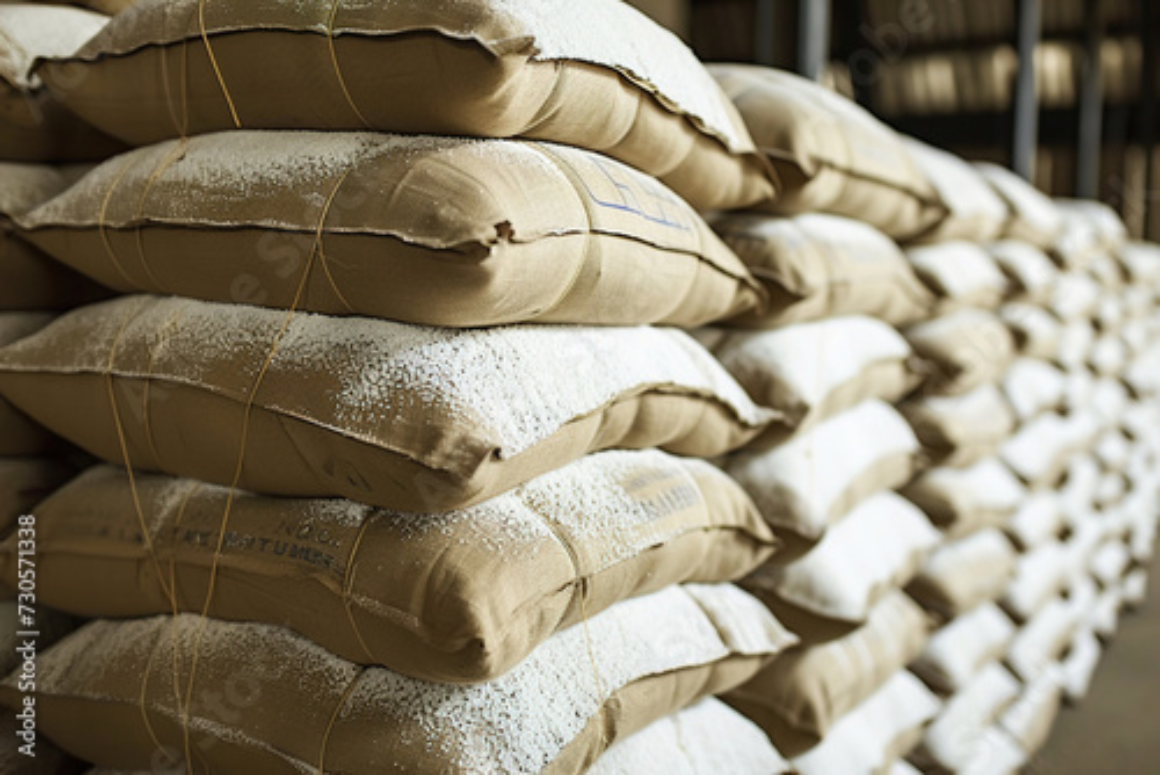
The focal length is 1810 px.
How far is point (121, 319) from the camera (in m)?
1.931
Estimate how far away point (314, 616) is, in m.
1.756
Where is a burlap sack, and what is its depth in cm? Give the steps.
Pixel: (404, 244)
Endpoints: (29, 216), (759, 286)
Apparent span = sqrt((759 - 29)^2 + (286 - 216)^2) = 733 px
Real span: about 72.0 cm
Distance from the camera = focal length * real span / apparent span = 1810 * 72.0 / 733 = 177.8 cm
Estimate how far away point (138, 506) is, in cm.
191.0
